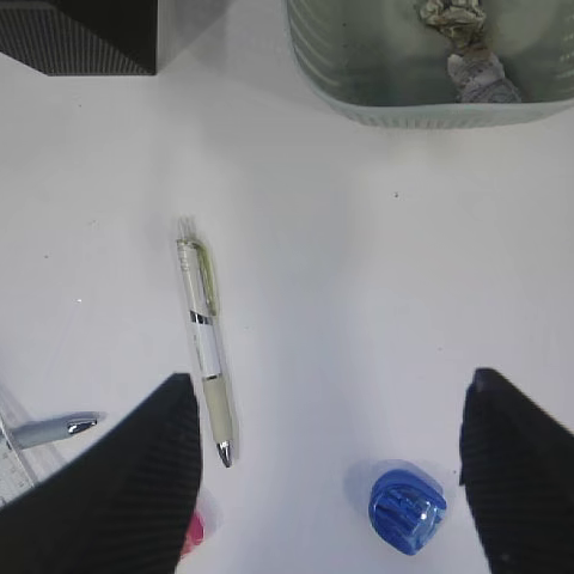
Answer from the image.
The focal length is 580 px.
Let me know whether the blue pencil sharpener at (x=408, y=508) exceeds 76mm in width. no
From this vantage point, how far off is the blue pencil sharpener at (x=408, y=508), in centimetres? about 32.8cm
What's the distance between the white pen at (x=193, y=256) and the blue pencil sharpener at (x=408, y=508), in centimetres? about 19.0cm
